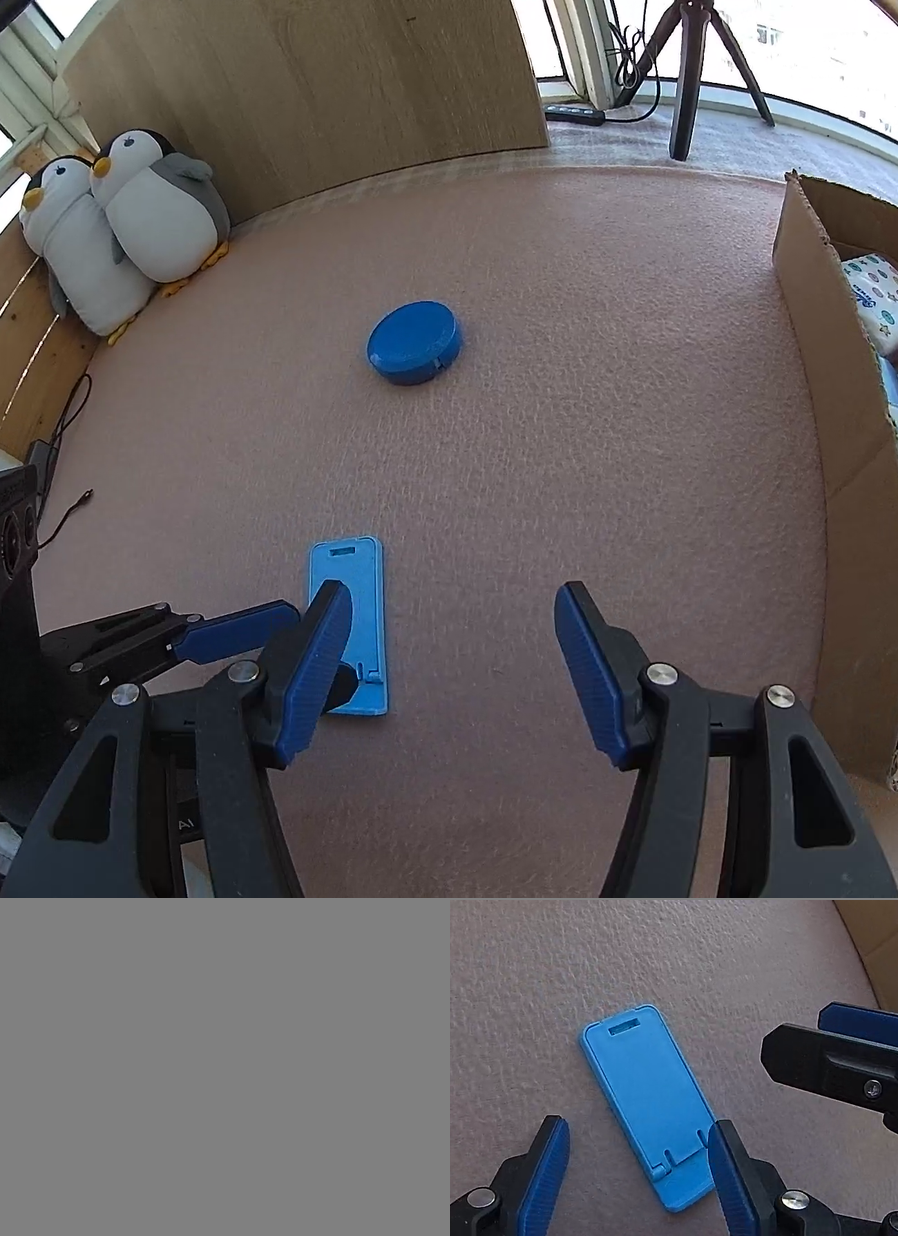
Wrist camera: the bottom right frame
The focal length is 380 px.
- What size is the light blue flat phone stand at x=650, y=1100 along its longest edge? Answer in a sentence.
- The estimate for the length of the light blue flat phone stand at x=650, y=1100 is 8.0 cm.
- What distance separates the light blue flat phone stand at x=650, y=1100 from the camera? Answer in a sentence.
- The distance from the camera to the light blue flat phone stand at x=650, y=1100 is 14.0 cm.
